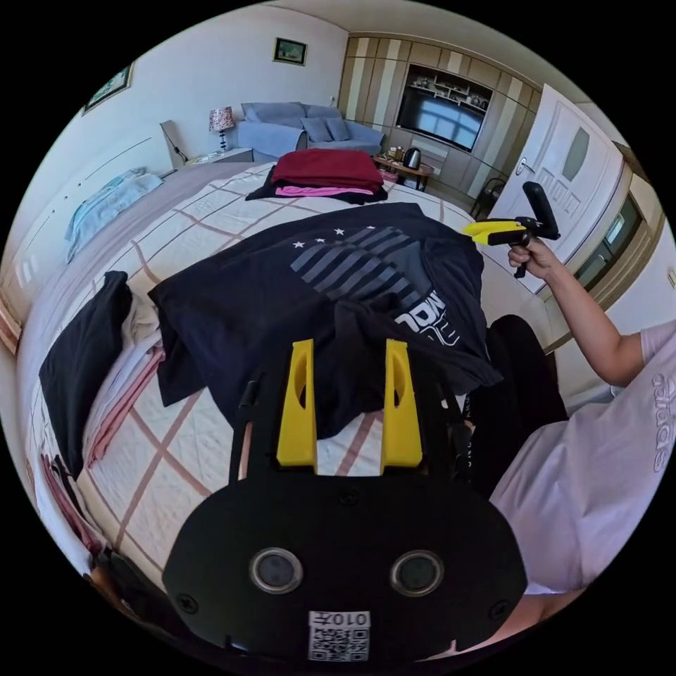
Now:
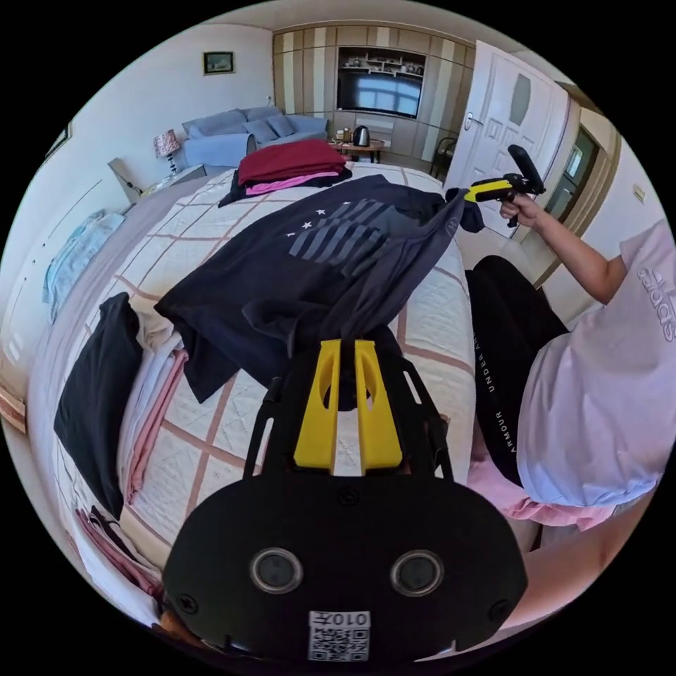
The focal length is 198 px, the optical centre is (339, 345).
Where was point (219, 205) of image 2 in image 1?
[247, 197]
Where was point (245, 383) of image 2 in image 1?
[206, 403]
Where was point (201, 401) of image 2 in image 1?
[165, 404]
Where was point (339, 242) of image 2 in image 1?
[346, 272]
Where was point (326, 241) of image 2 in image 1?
[333, 265]
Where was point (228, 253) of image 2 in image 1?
[233, 255]
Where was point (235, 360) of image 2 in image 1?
[203, 376]
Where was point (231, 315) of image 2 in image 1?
[213, 327]
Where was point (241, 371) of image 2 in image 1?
[206, 389]
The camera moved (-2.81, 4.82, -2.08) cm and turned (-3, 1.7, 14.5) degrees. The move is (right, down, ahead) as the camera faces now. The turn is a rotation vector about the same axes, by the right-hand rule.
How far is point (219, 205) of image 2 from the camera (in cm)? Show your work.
Same point in image 1: (247, 197)
Lens distortion: too large to triangulate
Depth by eye: about 43.2 cm
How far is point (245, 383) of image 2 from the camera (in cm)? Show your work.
Same point in image 1: (206, 403)
Lens distortion: too large to triangulate
Depth by eye: about 21.4 cm
